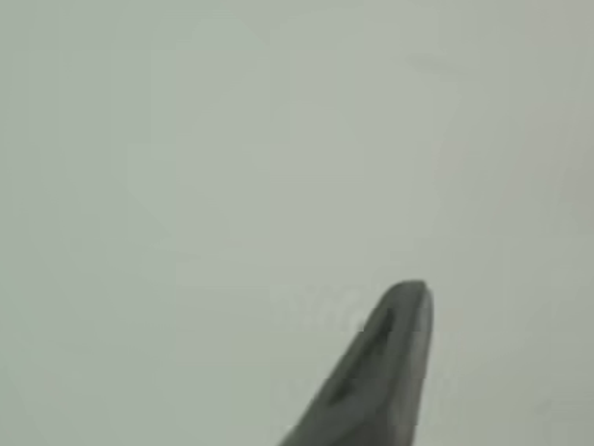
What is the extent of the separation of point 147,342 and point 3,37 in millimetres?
267

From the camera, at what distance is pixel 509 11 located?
541 mm

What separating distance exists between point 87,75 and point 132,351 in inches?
9.54

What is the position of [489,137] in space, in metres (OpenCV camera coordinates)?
(0.152, -0.072, 0.578)

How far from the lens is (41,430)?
0.762 metres

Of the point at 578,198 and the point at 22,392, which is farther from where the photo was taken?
the point at 22,392

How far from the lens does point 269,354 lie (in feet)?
2.263

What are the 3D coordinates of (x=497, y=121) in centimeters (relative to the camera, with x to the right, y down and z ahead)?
(15.8, -8.5, 57.1)

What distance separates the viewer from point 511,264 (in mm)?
613

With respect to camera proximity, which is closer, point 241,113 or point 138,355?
point 241,113

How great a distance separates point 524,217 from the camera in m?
0.595

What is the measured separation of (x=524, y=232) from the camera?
1.969ft

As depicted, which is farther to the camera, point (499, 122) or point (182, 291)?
point (182, 291)

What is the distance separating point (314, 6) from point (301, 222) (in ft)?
0.575

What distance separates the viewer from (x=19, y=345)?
0.730 metres

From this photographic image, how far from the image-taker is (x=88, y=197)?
0.664 metres

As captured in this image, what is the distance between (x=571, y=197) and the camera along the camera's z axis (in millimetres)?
581

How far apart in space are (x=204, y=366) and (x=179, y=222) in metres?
0.139

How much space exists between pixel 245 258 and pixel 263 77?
0.513 ft

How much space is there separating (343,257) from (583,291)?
0.215 metres

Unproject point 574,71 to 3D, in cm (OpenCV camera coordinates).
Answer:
(21.4, -12.4, 54.4)
